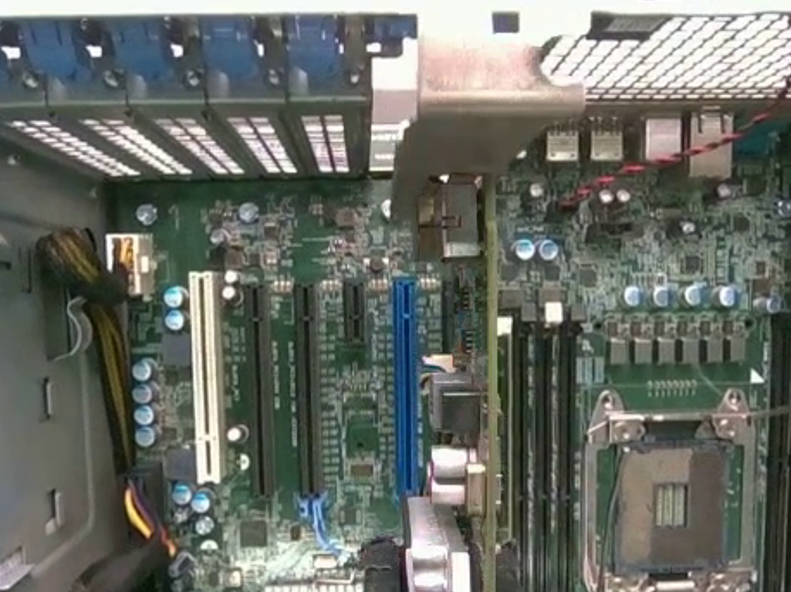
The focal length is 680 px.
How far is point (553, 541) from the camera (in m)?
0.296
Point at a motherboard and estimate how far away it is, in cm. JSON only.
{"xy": [348, 437], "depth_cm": 29.0}
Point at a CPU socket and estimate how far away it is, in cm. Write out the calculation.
Position in the image: (670, 510)
Edge pixels: (670, 413), (670, 589)
Span in pixels = 589 - 413 = 176 px
Physical span ≈ 7.9 cm
Distance from the camera = focal length · physical span / span in pixels = 680 · 7.9 / 176 = 30.5 cm
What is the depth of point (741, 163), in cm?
28.7
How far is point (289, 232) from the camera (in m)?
0.282
